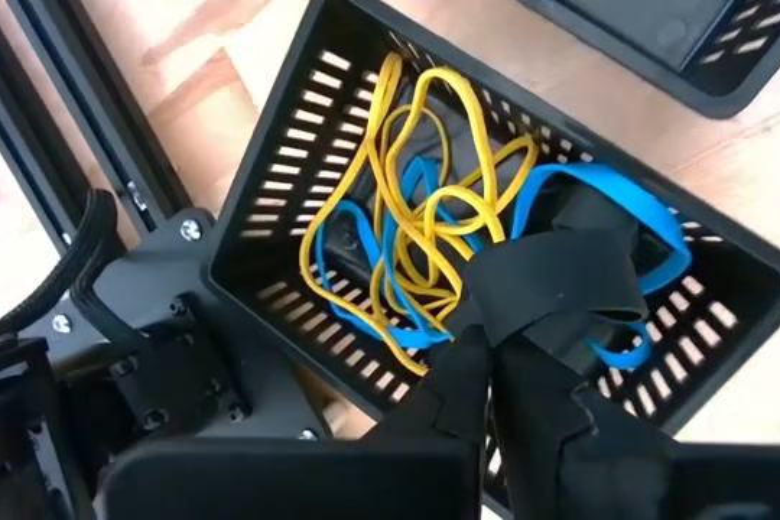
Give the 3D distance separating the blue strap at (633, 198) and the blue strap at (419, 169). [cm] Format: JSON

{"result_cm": 8.5}

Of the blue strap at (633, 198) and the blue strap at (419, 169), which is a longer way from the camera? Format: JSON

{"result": "blue strap at (419, 169)"}

